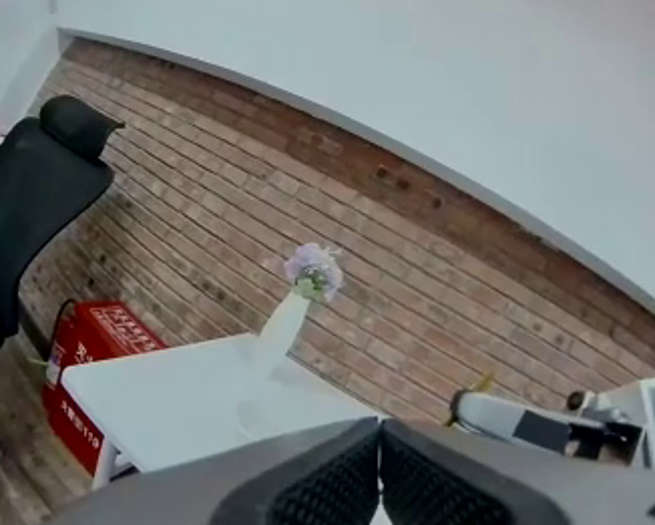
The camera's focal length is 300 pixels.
[INFO] measured depth of the surface at [428, 33]: 31 in
[INFO] farther from lens, the surface at [392, 381] or the surface at [125, 109]: the surface at [125, 109]
[INFO] camera range to the surface at [489, 272]: 32 in
[INFO] the surface at [171, 184] depth estimate: 43 in
[INFO] the surface at [547, 55] range from camera: 27 in
